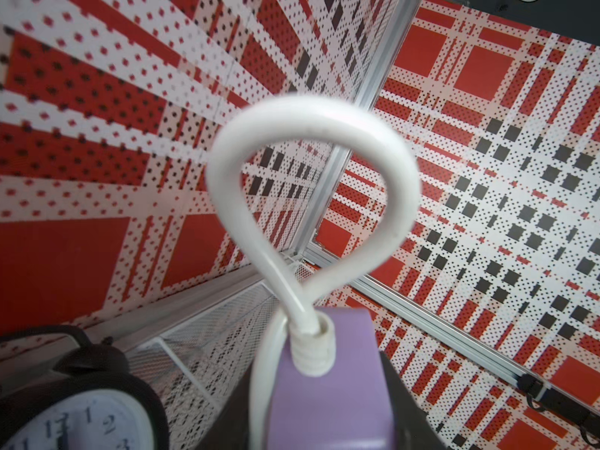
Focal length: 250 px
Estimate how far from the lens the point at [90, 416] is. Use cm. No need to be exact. The distance from the camera to the point at [90, 416] comes out to 13 cm.
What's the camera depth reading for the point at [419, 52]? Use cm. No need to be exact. Looking through the camera, the point at [419, 52] is about 45 cm away.
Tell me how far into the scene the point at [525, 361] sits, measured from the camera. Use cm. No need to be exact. Relative to the camera, the point at [525, 361] sits at a depth of 42 cm.
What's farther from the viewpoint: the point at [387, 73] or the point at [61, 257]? As for the point at [387, 73] and the point at [61, 257], the farther away is the point at [387, 73].
